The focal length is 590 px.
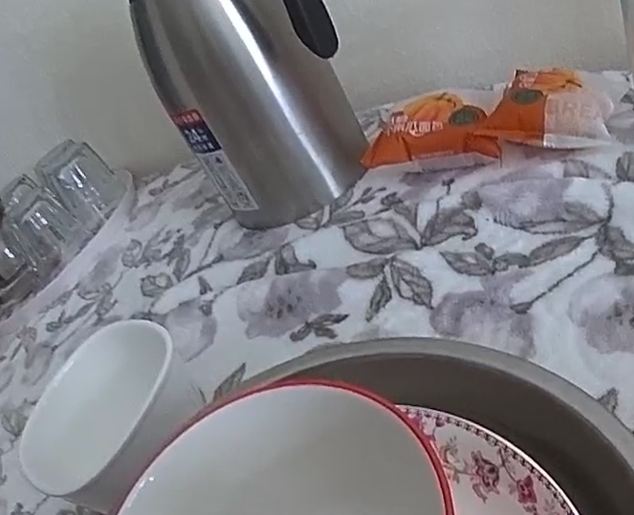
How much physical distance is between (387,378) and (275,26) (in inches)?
11.21

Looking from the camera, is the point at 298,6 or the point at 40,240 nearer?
the point at 298,6

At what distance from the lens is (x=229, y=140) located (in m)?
0.426

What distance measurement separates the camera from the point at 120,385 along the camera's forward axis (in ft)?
1.170

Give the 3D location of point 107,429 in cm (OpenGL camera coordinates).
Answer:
(-13.9, -10.3, -35.4)

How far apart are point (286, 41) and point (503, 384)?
30.8 cm

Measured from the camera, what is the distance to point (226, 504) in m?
0.186

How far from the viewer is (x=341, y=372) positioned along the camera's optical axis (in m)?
0.232

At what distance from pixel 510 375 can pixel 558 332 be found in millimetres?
93

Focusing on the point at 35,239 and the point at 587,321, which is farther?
the point at 35,239

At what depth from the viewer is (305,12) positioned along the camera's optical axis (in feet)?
1.155

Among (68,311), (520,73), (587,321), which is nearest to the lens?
(587,321)

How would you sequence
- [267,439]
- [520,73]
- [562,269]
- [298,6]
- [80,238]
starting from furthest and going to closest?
[80,238] > [520,73] > [298,6] > [562,269] > [267,439]

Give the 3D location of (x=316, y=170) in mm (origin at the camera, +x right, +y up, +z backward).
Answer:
(-2, 67, -447)

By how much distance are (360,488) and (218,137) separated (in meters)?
0.312

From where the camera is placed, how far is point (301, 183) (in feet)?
1.470

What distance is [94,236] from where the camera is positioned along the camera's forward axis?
2.103 ft

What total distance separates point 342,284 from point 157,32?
0.763 ft

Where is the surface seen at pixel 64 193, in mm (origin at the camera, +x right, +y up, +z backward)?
(-286, 87, -627)

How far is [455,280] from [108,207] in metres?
0.474

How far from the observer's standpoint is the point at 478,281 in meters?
0.316

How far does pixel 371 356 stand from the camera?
22.6cm

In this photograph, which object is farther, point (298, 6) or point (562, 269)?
point (298, 6)
